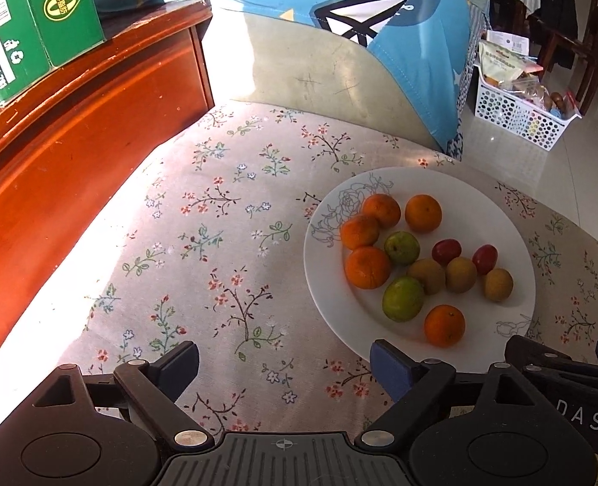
The camera is separated from pixel (399,79) by 29 cm.
Pixel (472,391) and pixel (312,27) are 35 cm apart.
The direct distance between pixel (446,383) and pixel (513,169) works out to 109 cm.
From where the picture was taken, pixel (446,383) is about 8 cm away.
Pixel (513,49) has a depth from the camera of 92 cm.
The image puts pixel (312,27) at a depth of 29 cm.
Looking through the camera, pixel (513,169) is about 88 cm away.
